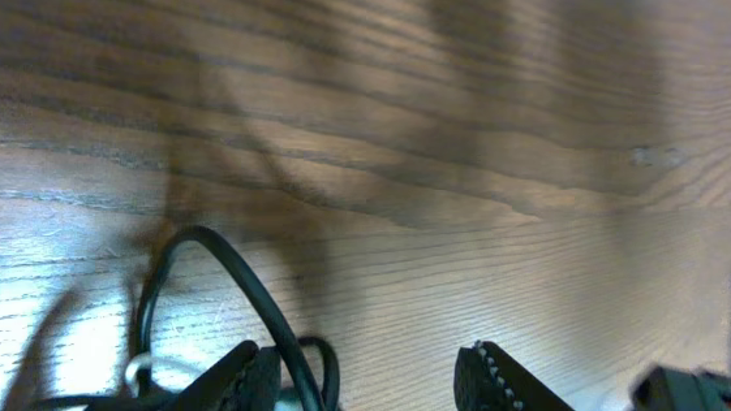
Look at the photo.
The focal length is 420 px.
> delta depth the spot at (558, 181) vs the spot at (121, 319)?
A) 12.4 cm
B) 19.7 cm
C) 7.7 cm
A) 12.4 cm
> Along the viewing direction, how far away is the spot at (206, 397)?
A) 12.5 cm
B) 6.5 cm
B) 6.5 cm
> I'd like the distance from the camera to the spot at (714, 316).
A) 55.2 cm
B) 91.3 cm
A) 55.2 cm
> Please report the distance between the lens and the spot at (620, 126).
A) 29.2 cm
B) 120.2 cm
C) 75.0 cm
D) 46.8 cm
A) 29.2 cm
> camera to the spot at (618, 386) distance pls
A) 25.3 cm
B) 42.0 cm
B) 42.0 cm
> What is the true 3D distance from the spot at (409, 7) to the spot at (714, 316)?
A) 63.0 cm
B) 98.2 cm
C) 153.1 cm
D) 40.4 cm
A) 63.0 cm
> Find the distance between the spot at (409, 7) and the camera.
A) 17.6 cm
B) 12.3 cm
A) 17.6 cm
